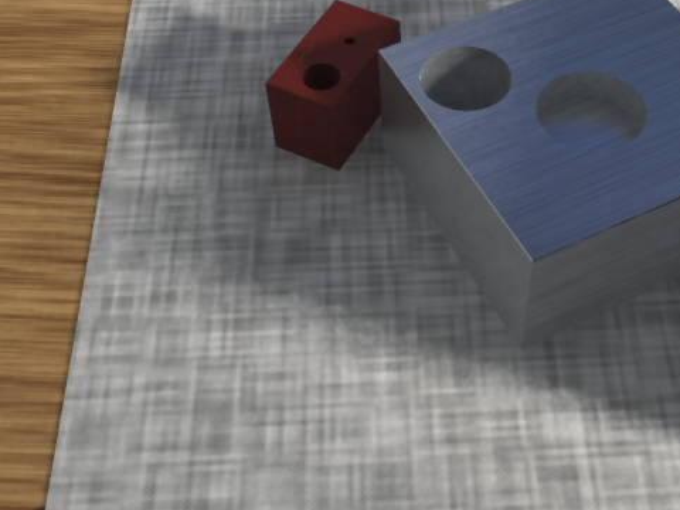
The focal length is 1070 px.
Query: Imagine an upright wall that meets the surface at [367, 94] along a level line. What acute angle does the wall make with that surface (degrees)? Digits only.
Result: 0
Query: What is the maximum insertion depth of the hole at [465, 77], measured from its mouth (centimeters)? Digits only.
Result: 3.3
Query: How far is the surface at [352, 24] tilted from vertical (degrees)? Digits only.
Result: 90
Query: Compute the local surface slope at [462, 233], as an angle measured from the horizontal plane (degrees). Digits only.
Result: 90
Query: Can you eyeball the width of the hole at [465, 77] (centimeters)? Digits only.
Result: 3.9
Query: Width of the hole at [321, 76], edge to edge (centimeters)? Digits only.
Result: 1.7
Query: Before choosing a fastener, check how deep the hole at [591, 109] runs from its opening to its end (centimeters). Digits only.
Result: 1.5
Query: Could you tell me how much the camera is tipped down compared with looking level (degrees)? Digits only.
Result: 53
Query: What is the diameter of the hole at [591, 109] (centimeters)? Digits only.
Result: 4.5
